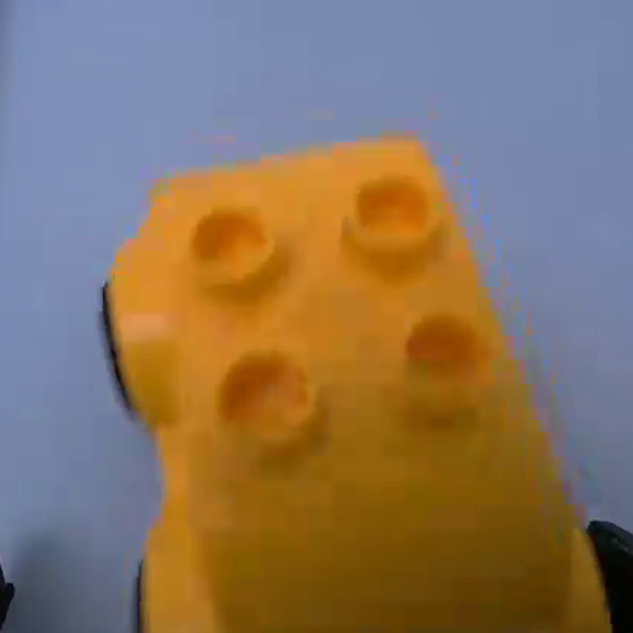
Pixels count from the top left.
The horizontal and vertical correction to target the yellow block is 7 millimeters right and 30 millimeters up.
